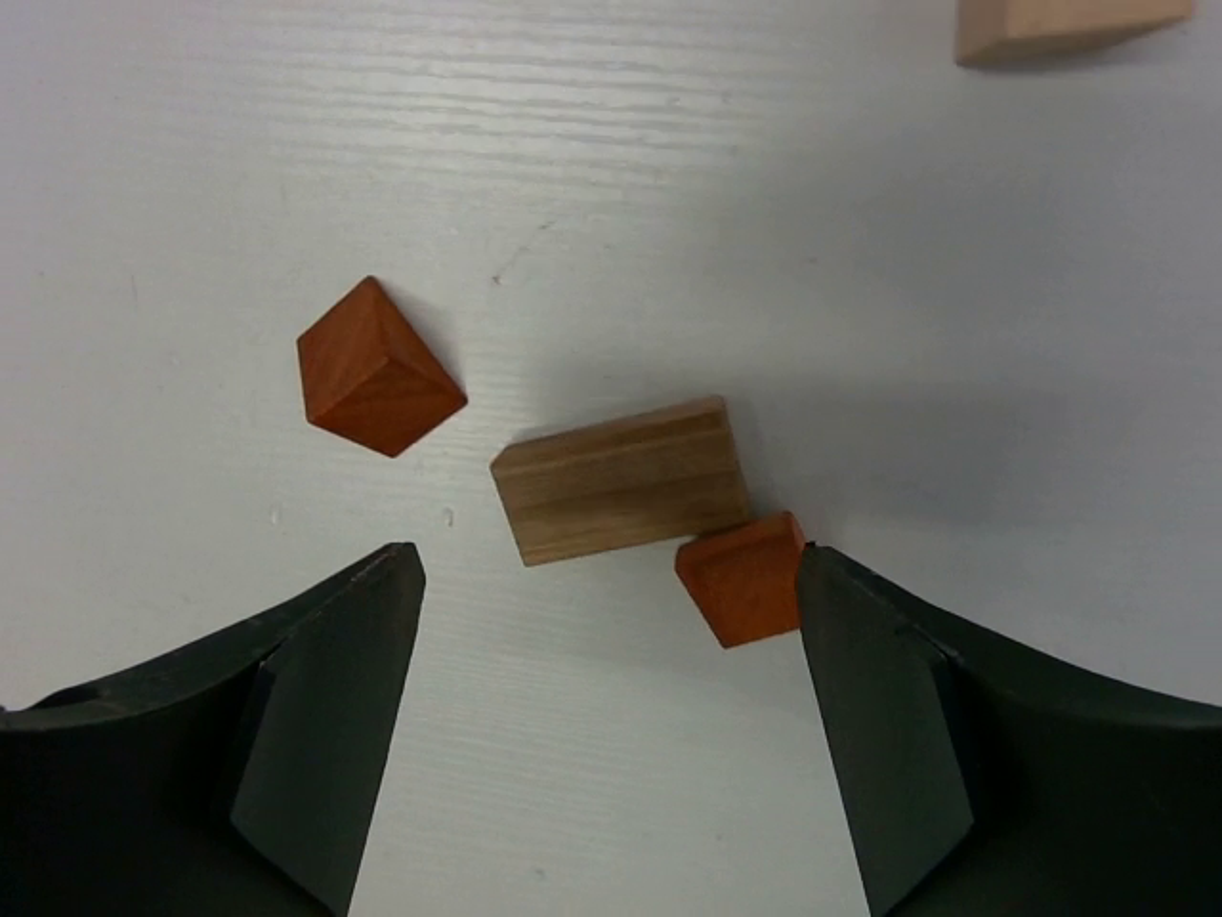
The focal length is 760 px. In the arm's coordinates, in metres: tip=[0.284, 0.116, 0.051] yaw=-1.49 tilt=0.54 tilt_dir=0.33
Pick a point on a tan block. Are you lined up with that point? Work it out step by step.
Tan block: at (615, 480)
Going straight down, the gripper lands at: (628, 491)
Offset right in the picture ≈ -0.003 m
Offset up in the picture ≈ 0.003 m
Picture right, in the arm's axes = (cos(yaw), sin(yaw)) = (cos(-1.49), sin(-1.49)) = (0.081, -0.997)
Picture up, in the arm's axes = (-sin(yaw), cos(yaw)) = (0.997, 0.081)
Move = offset right × picture right + offset up × picture up = -0.003 × (0.081, -0.997) + 0.003 × (0.997, 0.081) = (0.003, 0.003) m
Goal = tip + move = (0.284, 0.116) + (0.003, 0.003) = (0.287, 0.119) m
Distance to move = √(0.003² + 0.003²) = 0.004 m
Lined up (within 0.02 m)? 0.004 < 0.02, so yes
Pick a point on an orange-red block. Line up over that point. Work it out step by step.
Orange-red block: at (379, 369)
Going straight down, the gripper lands at: (628, 491)
Offset right in the picture ≈ -0.059 m
Offset up in the picture ≈ 0.030 m
Picture right, in the arm's axes = (cos(yaw), sin(yaw)) = (cos(-1.49), sin(-1.49)) = (0.081, -0.997)
Picture up, in the arm's axes = (-sin(yaw), cos(yaw)) = (0.997, 0.081)
Move = offset right × picture right + offset up × picture up = -0.059 × (0.081, -0.997) + 0.030 × (0.997, 0.081) = (0.025, 0.061) m
Goal = tip + move = (0.284, 0.116) + (0.025, 0.061) = (0.309, 0.177) m
Distance to move = √(0.025² + 0.061²) = 0.066 m
Lined up before moving (within 0.02 m)? 0.066 ≥ 0.02, so no
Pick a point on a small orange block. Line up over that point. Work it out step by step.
Small orange block: at (743, 579)
Going straight down, the gripper lands at: (628, 491)
Offset right in the picture ≈ 0.028 m
Offset up in the picture ≈ -0.020 m
Picture right, in the arm's axes = (cos(yaw), sin(yaw)) = (cos(-1.49), sin(-1.49)) = (0.081, -0.997)
Picture up, in the arm's axes = (-sin(yaw), cos(yaw)) = (0.997, 0.081)
Move = offset right × picture right + offset up × picture up = 0.028 × (0.081, -0.997) + (-0.020) × (0.997, 0.081) = (-0.018, -0.030) m
Goal = tip + move = (0.284, 0.116) + (-0.018, -0.030) = (0.266, 0.086) m
Distance to move = √((-0.018)² + (-0.030)²) = 0.035 m
Lined up before moving (within 0.02 m)? 0.035 ≥ 0.02, so no
